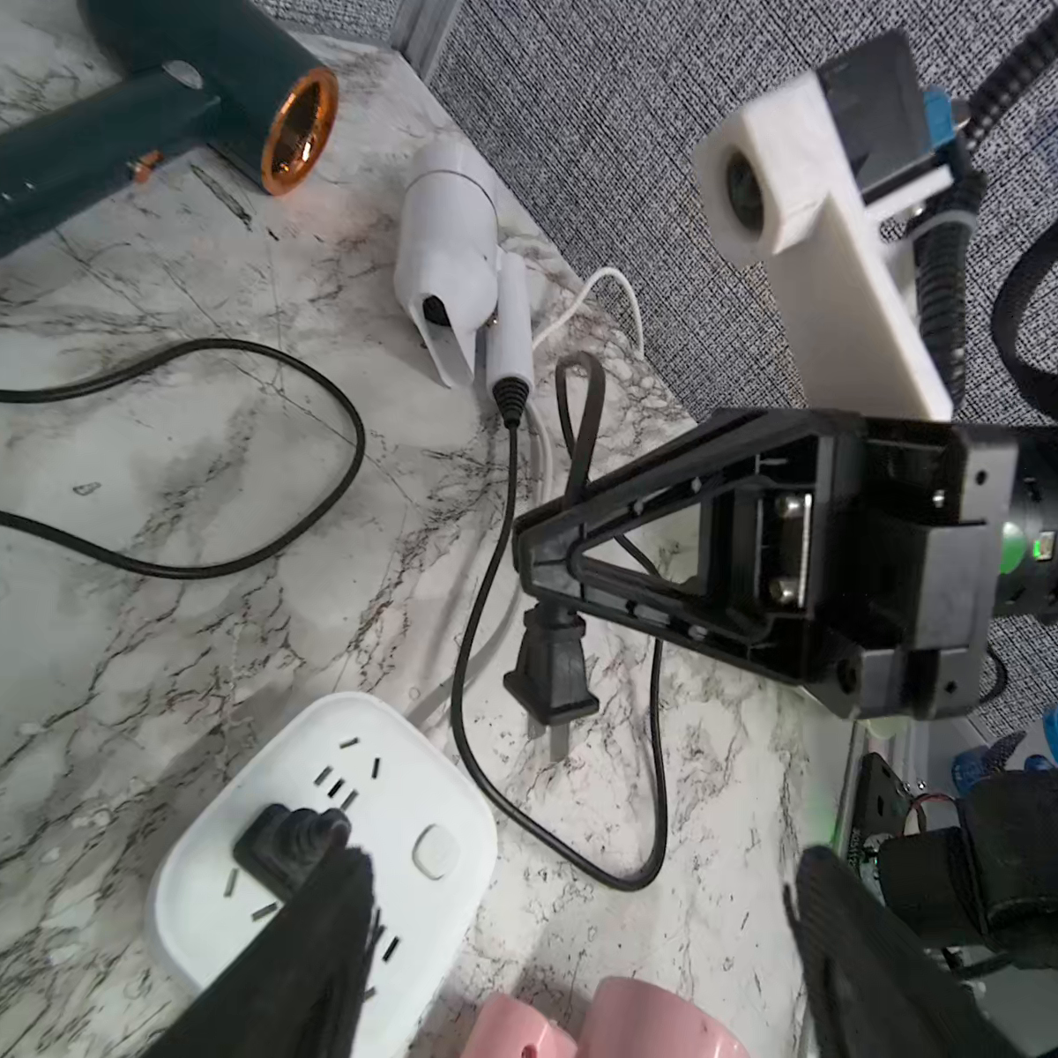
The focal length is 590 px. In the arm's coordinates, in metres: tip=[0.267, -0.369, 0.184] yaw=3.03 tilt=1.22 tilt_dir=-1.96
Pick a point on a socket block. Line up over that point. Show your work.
Socket block: pixel (406, 760)
Spot straight below the gripper: (283, 959)
Gap right in the image: about 0.021 m
Gap up in the image: about 0.060 m
Image right, in the arm's axes = (cos(yaw), sin(yaw)) = (cos(3.03), sin(3.03)) = (-0.994, 0.111)
Image up, in the arm's axes = (-sin(yaw), cos(yaw)) = (-0.111, -0.994)
Move = gap right * image right + gap up * image up = 0.021 * (-0.994, 0.111) + 0.060 * (-0.111, -0.994) = (-0.028, -0.057) m
New position = tip + move = (0.267, -0.369) + (-0.028, -0.057) = (0.239, -0.426) m
Distance to move = sqrt((-0.028)^2 + (-0.057)^2) = 0.064 m
Lined up already (within 0.02 m)? 0.064 >= 0.02, so no
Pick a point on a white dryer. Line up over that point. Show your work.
White dryer: pixel (446, 238)
Spot straight below the gripper: (283, 959)
Gap right in the image: about -0.020 m (measured in the arm's xy plane; from this camera angle, the point appears right of the landing spot)
Gap up in the image: about 0.325 m
Image right, in the arm's axes = (cos(yaw), sin(yaw)) = (cos(3.03), sin(3.03)) = (-0.994, 0.111)
Image up, in the arm's axes = (-sin(yaw), cos(yaw)) = (-0.111, -0.994)
Move = gap right * image right + gap up * image up = -0.020 * (-0.994, 0.111) + 0.325 * (-0.111, -0.994) = (-0.016, -0.325) m
New position = tip + move = (0.267, -0.369) + (-0.016, -0.325) = (0.251, -0.694) m
Distance to move = sqrt((-0.016)^2 + (-0.325)^2) = 0.325 m
Lined up already (within 0.02 m)? 0.325 >= 0.02, so no
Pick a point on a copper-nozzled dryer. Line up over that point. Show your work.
Copper-nozzled dryer: pixel (150, 118)
Spot straight below the gripper: (283, 959)
Gap right in the image: about -0.163 m
Gap up in the image: about 0.307 m
Image right, in the arm's axes = (cos(yaw), sin(yaw)) = (cos(3.03), sin(3.03)) = (-0.994, 0.111)
Image up, in the arm's axes = (-sin(yaw), cos(yaw)) = (-0.111, -0.994)
Move = gap right * image right + gap up * image up = -0.163 * (-0.994, 0.111) + 0.307 * (-0.111, -0.994) = (0.128, -0.323) m
New position = tip + move = (0.267, -0.369) + (0.128, -0.323) = (0.395, -0.692) m
Distance to move = sqrt(0.128^2 + (-0.323)^2) = 0.347 m
Lined up already (within 0.02 m)? 0.347 >= 0.02, so no
